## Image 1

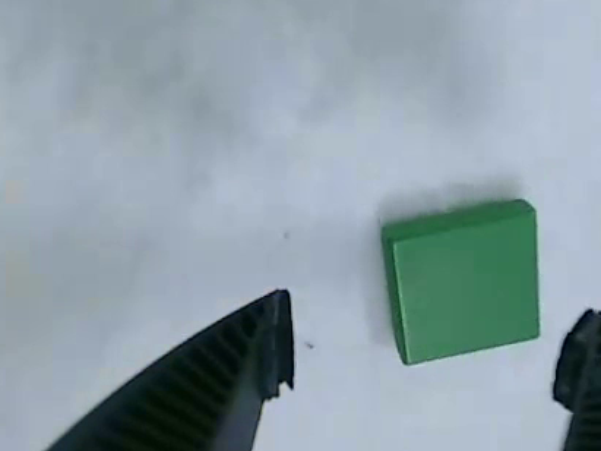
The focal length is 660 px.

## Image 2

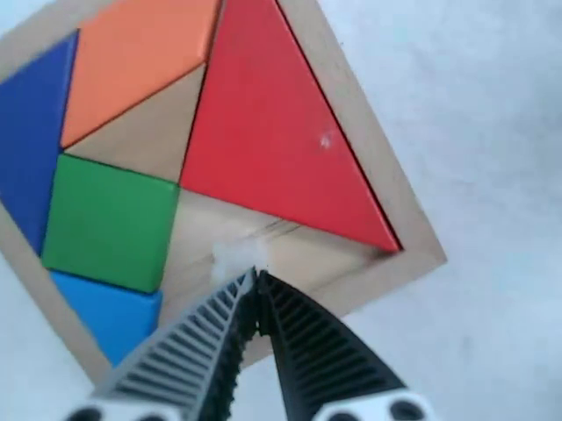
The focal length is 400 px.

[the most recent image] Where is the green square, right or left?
left
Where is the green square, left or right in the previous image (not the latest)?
right
